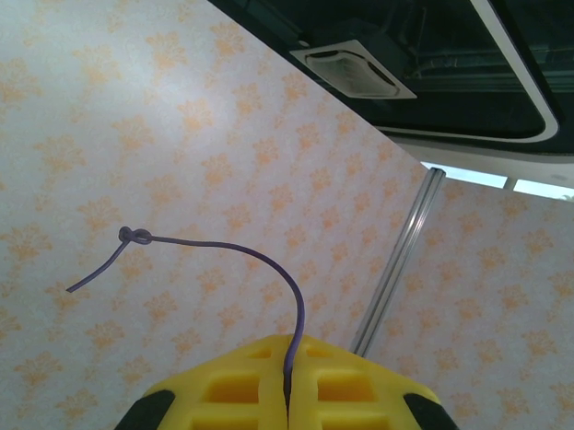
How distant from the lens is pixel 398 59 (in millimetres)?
3161

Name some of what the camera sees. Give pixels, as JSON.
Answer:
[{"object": "purple cable", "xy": [269, 260]}, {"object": "small knot", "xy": [134, 236]}]

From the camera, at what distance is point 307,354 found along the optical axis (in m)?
0.081

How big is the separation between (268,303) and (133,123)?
431 mm

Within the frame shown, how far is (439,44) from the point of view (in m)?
3.030

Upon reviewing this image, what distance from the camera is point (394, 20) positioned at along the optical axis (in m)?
3.004

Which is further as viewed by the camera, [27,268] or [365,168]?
[365,168]

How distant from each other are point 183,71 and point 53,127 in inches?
7.42

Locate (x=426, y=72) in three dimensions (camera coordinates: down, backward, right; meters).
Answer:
(-1.263, -3.210, 1.230)

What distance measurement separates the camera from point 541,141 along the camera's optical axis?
8.981 ft

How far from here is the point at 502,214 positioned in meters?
0.802

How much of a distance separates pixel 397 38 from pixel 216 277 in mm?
3111

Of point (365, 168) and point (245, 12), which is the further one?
point (245, 12)

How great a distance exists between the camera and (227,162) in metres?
0.603

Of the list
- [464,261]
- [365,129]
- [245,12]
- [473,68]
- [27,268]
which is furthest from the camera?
[245,12]

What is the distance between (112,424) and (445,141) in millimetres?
3419

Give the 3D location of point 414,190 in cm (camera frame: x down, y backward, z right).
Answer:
(-6.3, -91.9, 32.1)

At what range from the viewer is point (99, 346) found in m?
0.561
